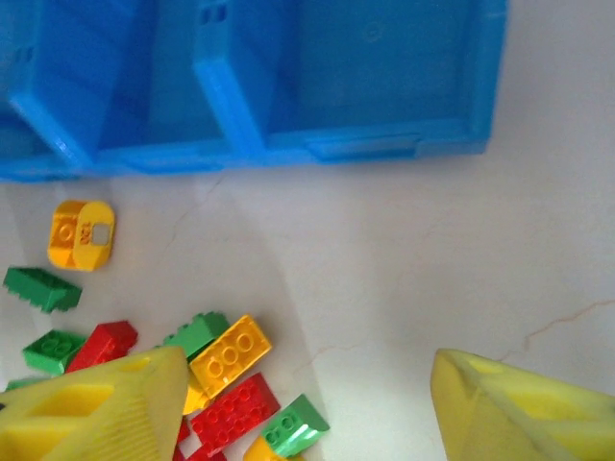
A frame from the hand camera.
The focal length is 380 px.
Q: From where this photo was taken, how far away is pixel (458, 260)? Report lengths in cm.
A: 26.2
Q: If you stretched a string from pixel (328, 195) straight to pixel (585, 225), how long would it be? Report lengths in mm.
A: 174
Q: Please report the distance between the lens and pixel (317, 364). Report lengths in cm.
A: 28.3
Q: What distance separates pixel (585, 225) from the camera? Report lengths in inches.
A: 9.5
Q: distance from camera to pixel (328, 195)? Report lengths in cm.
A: 29.7
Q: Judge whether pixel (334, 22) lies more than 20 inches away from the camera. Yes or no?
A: no
